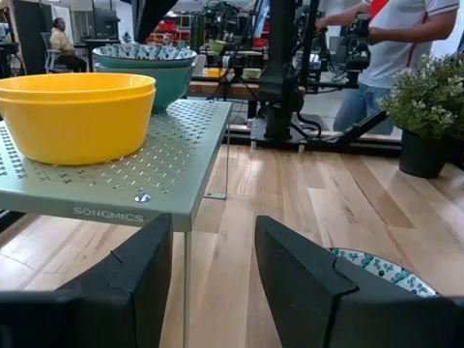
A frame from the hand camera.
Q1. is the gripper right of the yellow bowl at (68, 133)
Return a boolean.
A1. True

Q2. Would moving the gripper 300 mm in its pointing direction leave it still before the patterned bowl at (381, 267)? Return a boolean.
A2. False

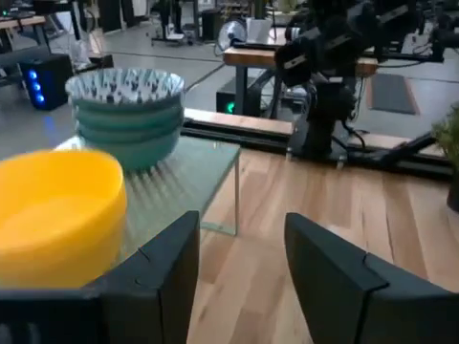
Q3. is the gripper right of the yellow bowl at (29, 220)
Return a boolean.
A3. True

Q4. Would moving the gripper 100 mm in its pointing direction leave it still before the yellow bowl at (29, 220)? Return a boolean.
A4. True

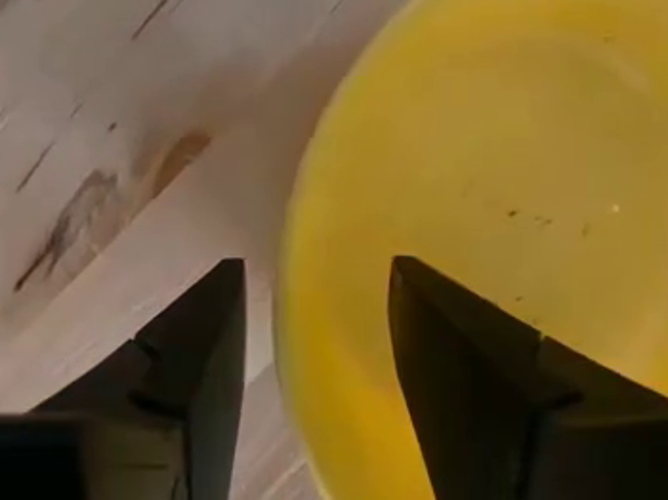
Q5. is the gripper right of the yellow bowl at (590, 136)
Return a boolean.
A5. False

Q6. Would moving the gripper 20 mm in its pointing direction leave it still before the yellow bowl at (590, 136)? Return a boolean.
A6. True

